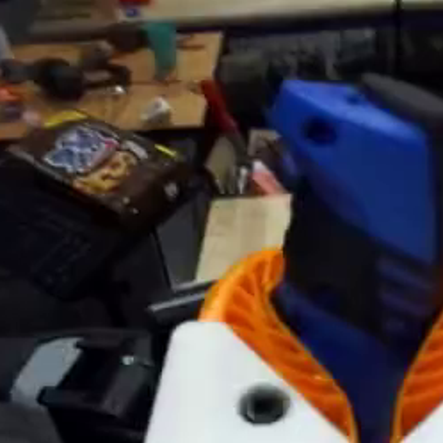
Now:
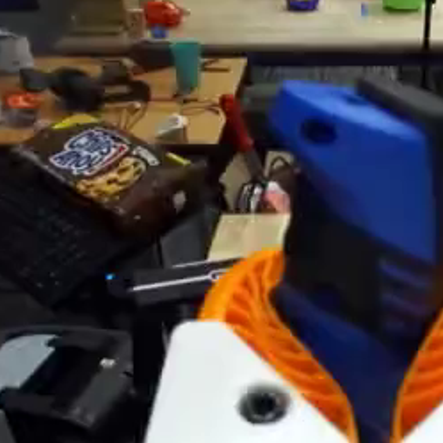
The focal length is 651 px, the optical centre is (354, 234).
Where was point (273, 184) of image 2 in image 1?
[258, 163]
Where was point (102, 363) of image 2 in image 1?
[124, 360]
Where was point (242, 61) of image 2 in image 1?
[218, 36]
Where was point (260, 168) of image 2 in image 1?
[244, 148]
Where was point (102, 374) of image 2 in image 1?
[125, 370]
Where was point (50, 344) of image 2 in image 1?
[77, 346]
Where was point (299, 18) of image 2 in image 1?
out of view
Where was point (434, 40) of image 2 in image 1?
out of view
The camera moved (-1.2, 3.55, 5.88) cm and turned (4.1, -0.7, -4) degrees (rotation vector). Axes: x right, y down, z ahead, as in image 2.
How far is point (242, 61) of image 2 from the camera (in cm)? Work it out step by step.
In image 1: (218, 36)
Lens distortion: small
Corrected for the turn = (218, 36) rotated by (-4.1, 0.7, 4) degrees = (241, 78)
Shift in y = 78 − 61 = 17 px
Pixels from centre = 78 − 234 = -156 px
Depth = (focal length × move down − pixels from centre × move ahead) ÷ shift = (651 × 3.55 − (-156) × 5.88) ÷ 17 = (2311.05 − (-917.28)) ÷ 17 = 3228.33 ÷ 17 = 189.9 cm
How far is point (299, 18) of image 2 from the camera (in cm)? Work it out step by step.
In image 1: out of view, so can't triangulate
Estimated depth ≈ 233.7 cm
